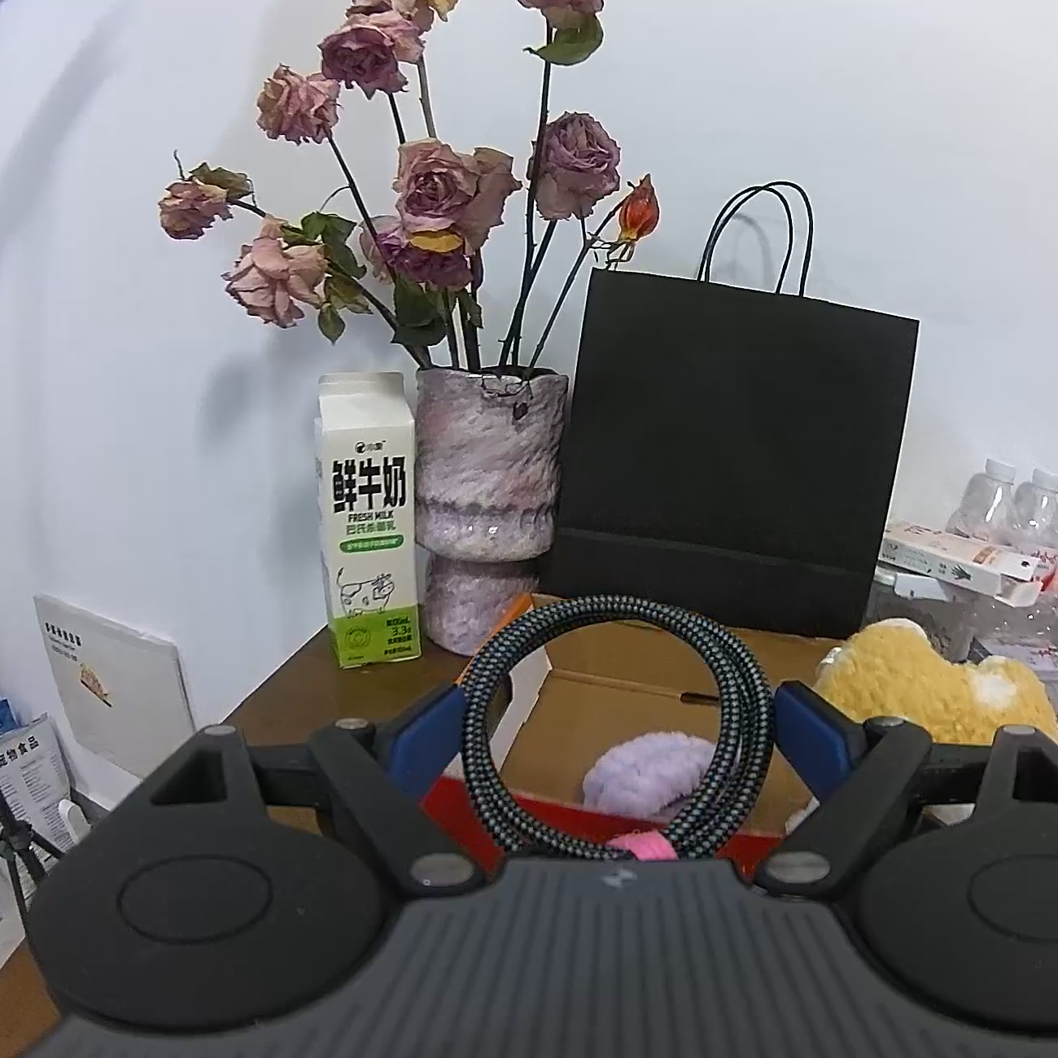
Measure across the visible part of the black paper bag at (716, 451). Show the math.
True size ≈ 25.2 cm
Opposite edges: (567, 426), (892, 482)
Apparent size = √((892 − 567)² + (482 − 426)²) = 330 px
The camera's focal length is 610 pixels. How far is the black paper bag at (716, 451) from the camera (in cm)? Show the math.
Distance from the camera = focal length × true size ÷ apparent size = 610 × 25.2 ÷ 330 = 46.6 cm
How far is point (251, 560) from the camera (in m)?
0.64
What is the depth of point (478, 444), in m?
0.44
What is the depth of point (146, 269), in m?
0.54
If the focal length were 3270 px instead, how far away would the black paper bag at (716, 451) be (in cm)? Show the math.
Distance from the camera = focal length × true size ÷ apparent size = 3270 × 25.2 ÷ 330 = 249.7 cm
